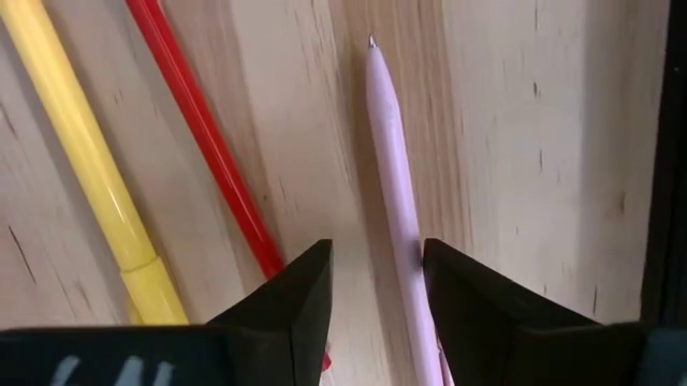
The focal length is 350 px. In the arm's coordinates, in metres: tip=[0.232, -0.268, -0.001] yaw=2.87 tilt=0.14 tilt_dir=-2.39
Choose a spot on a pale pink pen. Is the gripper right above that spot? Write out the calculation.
Pale pink pen: pixel (395, 182)
Spot straight below the gripper: (379, 243)
Error right in the picture ≈ 0.003 m
Error up in the picture ≈ 0.023 m
Picture right, in the arm's axes = (cos(yaw), sin(yaw)) = (cos(2.87), sin(2.87)) = (-0.963, 0.268)
Picture up, in the arm's axes = (-sin(yaw), cos(yaw)) = (-0.268, -0.963)
Move = error right × picture right + error up × picture up = 0.003 × (-0.963, 0.268) + 0.023 × (-0.268, -0.963) = (-0.009, -0.021) m
Target = tip + move = (0.232, -0.268) + (-0.009, -0.021) = (0.223, -0.289) m
Length of the move = √((-0.009)² + (-0.021)²) = 0.023 m
Lined up (within 0.02 m)? 0.023 ≥ 0.02, so no
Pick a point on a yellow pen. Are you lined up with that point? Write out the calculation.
Yellow pen: pixel (85, 161)
Spot straight below the gripper: (379, 243)
Error right in the picture ≈ -0.084 m
Error up in the picture ≈ 0.030 m
Picture right, in the arm's axes = (cos(yaw), sin(yaw)) = (cos(2.87), sin(2.87)) = (-0.963, 0.268)
Picture up, in the arm's axes = (-sin(yaw), cos(yaw)) = (-0.268, -0.963)
Move = error right × picture right + error up × picture up = -0.084 × (-0.963, 0.268) + 0.030 × (-0.268, -0.963) = (0.073, -0.051) m
Target = tip + move = (0.232, -0.268) + (0.073, -0.051) = (0.305, -0.319) m
Length of the move = √(0.073² + (-0.051)²) = 0.089 m
Lined up (within 0.02 m)? 0.089 ≥ 0.02, so no
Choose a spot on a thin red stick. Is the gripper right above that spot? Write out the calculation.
Thin red stick: pixel (210, 138)
Spot straight below the gripper: (379, 243)
Error right in the picture ≈ -0.050 m
Error up in the picture ≈ 0.036 m
Picture right, in the arm's axes = (cos(yaw), sin(yaw)) = (cos(2.87), sin(2.87)) = (-0.963, 0.268)
Picture up, in the arm's axes = (-sin(yaw), cos(yaw)) = (-0.268, -0.963)
Move = error right × picture right + error up × picture up = -0.050 × (-0.963, 0.268) + 0.036 × (-0.268, -0.963) = (0.039, -0.048) m
Target = tip + move = (0.232, -0.268) + (0.039, -0.048) = (0.271, -0.316) m
Length of the move = √(0.039² + (-0.048)²) = 0.062 m
Lined up (within 0.02 m)? 0.062 ≥ 0.02, so no
